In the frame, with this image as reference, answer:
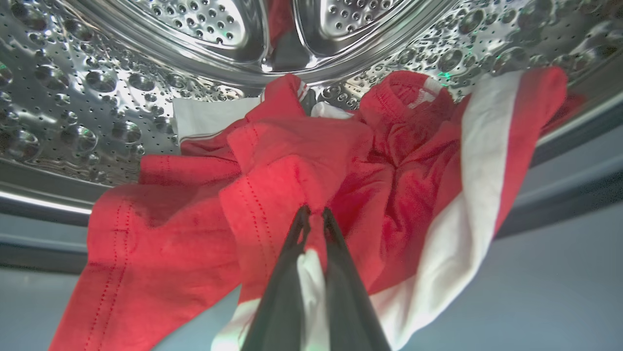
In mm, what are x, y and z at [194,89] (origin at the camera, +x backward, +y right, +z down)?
(-296, -149, -124)

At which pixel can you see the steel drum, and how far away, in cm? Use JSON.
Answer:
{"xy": [97, 87], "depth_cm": 22.5}

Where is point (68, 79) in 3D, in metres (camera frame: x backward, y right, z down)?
(-0.210, -0.229, -0.103)

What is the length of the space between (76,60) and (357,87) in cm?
30.0

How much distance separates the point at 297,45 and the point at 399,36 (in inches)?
5.06

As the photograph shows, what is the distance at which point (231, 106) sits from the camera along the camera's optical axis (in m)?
0.29

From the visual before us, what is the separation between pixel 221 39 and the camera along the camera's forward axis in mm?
296

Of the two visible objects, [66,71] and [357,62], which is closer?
[66,71]

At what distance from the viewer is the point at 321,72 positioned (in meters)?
0.32

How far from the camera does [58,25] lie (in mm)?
211

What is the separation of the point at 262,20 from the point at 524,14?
274 millimetres

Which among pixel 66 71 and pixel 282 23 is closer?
pixel 66 71

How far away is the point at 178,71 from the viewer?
0.969 feet

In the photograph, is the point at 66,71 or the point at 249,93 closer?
the point at 66,71

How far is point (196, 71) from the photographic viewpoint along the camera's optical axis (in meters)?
0.30

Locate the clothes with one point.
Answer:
(292, 160)

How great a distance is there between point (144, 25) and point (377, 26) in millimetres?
280

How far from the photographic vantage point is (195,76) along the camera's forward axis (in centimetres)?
30.4

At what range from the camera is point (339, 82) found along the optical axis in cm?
31.3
